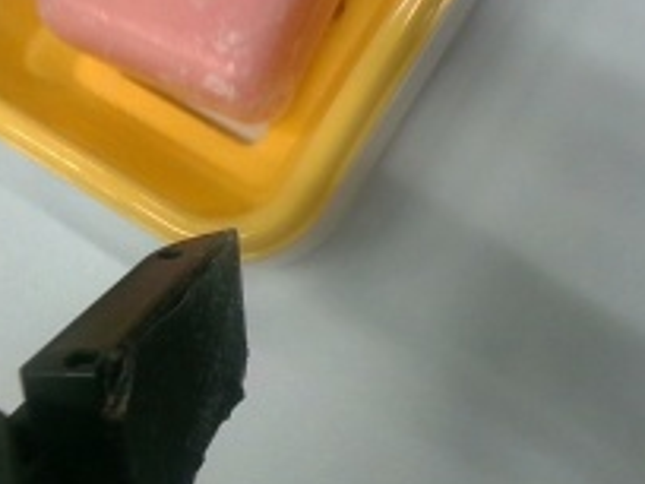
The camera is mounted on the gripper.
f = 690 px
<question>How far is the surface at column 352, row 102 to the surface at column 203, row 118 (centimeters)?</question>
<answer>4.6</answer>
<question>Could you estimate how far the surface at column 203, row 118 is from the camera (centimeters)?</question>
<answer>17.0</answer>
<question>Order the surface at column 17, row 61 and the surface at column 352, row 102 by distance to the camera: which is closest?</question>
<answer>surface at column 352, row 102</answer>
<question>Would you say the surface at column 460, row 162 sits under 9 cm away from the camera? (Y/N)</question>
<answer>N</answer>
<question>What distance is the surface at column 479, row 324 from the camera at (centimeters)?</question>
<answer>16.5</answer>
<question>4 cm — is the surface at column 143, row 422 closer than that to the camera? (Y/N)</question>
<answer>N</answer>
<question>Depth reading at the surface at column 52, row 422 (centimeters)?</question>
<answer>6.9</answer>
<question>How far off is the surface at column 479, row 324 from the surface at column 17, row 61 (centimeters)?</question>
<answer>12.3</answer>
